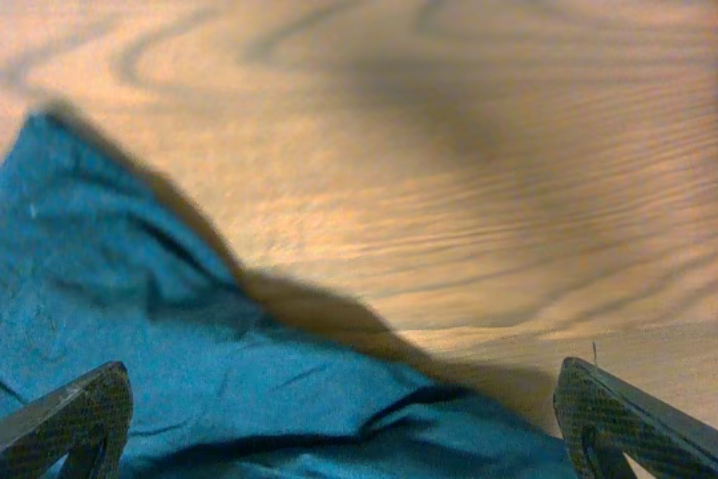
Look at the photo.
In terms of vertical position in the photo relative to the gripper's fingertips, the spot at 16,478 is further down.
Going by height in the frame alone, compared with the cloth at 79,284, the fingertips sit lower.
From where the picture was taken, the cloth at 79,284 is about 278 mm away.
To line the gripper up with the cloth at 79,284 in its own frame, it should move 170 mm left and 72 mm down.
